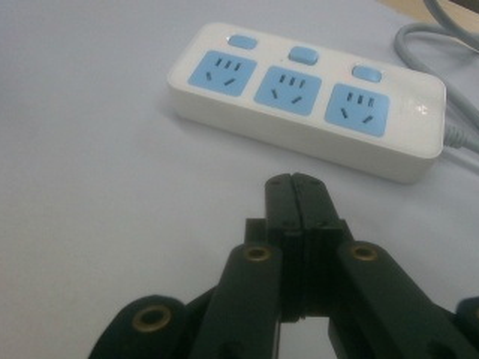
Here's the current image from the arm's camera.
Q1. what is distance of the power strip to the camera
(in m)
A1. Estimated at 0.191 m.

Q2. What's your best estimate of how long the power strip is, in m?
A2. 0.164 m.

